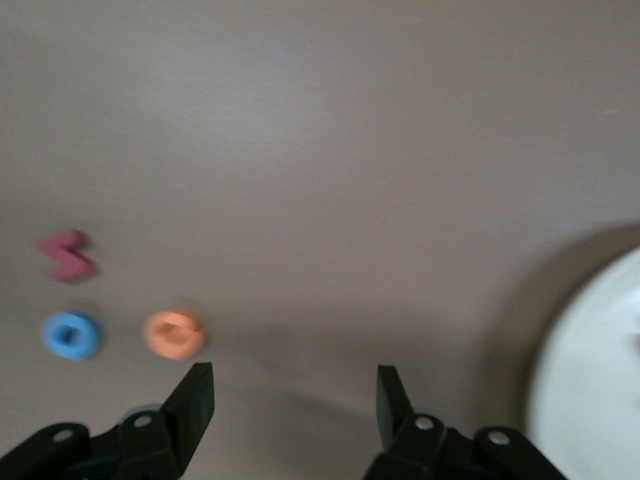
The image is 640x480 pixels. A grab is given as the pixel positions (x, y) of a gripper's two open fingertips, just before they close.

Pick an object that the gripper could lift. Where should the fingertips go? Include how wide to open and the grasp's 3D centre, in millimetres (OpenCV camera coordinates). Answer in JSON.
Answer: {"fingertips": [[36, 235], [104, 276]], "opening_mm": 43, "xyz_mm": [-140, 8, 212]}

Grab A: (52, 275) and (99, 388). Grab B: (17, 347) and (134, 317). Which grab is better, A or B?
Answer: B

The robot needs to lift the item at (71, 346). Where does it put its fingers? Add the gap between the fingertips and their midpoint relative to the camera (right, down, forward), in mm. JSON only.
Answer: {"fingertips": [[58, 295], [95, 371]], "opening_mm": 47, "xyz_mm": [-137, 51, 215]}

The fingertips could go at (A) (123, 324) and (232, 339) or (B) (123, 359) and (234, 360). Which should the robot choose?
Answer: A

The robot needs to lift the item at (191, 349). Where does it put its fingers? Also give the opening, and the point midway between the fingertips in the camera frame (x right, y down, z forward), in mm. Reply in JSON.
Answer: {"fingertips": [[157, 360], [198, 306]], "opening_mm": 38, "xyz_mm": [-80, 51, 215]}

